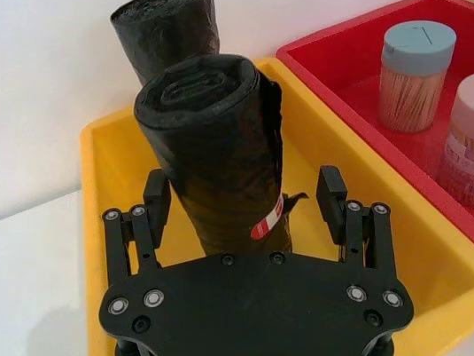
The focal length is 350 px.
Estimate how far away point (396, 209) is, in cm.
18.6
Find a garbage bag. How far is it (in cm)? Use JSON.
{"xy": [165, 27], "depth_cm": 18.3}
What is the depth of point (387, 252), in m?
0.132
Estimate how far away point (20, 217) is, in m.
0.324
